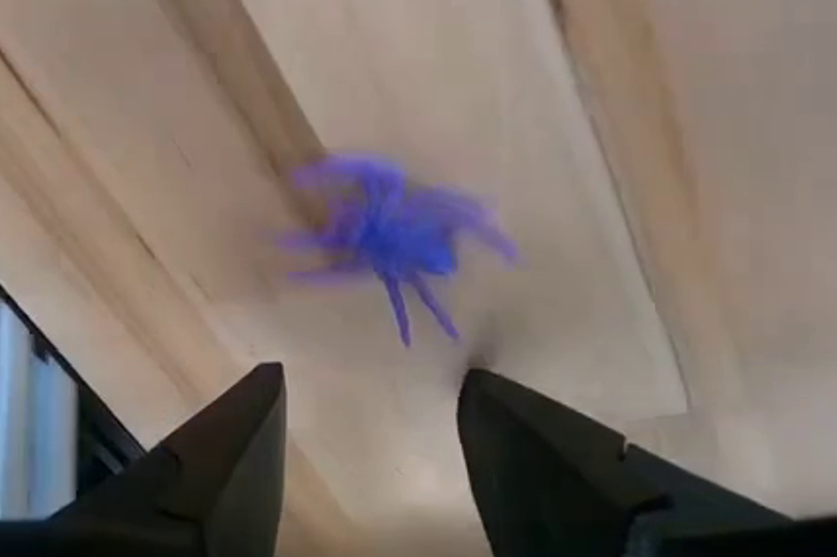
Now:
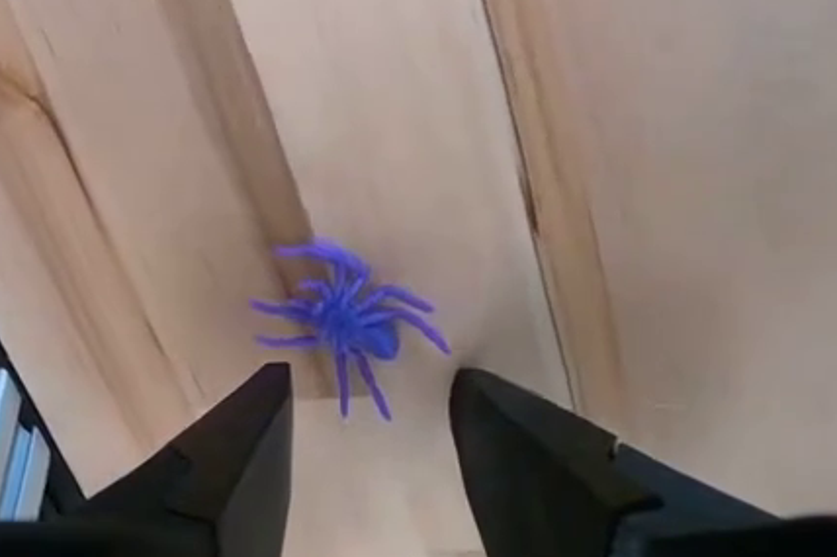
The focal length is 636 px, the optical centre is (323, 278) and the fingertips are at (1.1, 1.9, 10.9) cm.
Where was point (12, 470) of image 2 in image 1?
[37, 403]
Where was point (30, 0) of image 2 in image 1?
out of view
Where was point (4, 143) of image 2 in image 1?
out of view
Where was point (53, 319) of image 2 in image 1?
[33, 239]
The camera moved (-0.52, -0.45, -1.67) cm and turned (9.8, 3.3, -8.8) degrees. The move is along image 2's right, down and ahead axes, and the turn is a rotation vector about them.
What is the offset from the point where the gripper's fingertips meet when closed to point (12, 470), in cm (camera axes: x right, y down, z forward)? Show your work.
In image 1: (37, 403)
Lens distortion: small
With the camera's turn undone = (37, 403) rotated by (-9.8, -3.3, 8.8) degrees = (-48, 473)
Shift in x = -48 - 12 = -60 px
Pixels from centre = -48 - 323 = -371 px
Depth = (focal length * move right - pixels from centre * move ahead) / shift = (636 * (-0.52) - (-371) * (-1.67)) / (-60) = (-330.72 - 619.57) / (-60) = -950.29 / (-60) = 15.8 cm
Right of the camera = (x - centre x) * depth / focal length = (12 - 323) * 15.8 / 636 = -7.7 cm
Down from the camera = (y - centre y) * depth / focal length = (470 - 278) * 15.8 / 636 = 4.8 cm
Offset = (right, down, depth) - fingertips = (-7.7, 4.8, 15.8) - (1.1, 1.9, 10.9) = (-8.8, 2.9, 4.9) cm
Would closing now pinch that exact spot? no
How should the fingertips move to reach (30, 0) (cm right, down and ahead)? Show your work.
In image 1: out of view, so can't triangulate
Depth by eye: about 11.3 cm
Right of the camera = (x - centre x) * depth / focal length = (30 - 323) * 11.3 / 636 = -5.2 cm
Down from the camera = (y - centre y) * depth / focal length = (0 - 278) * 11.3 / 636 = -4.9 cm
Offset = (right, down, depth) - fingertips = (-5.2, -4.9, 11.3) - (1.1, 1.9, 10.9) = (-6.3, -6.8, 0.4) cm
Would closing now pinch that exact spot? no
